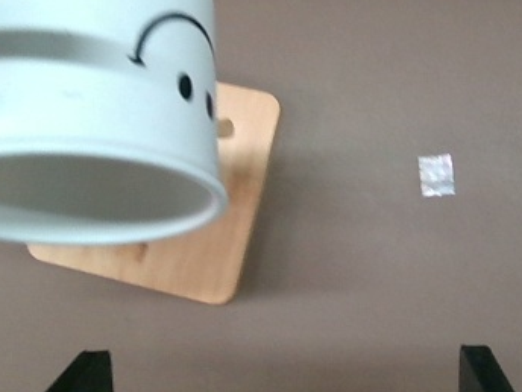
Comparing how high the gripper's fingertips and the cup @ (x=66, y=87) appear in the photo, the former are lower.
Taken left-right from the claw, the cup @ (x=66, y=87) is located 5.9 centimeters to the left.
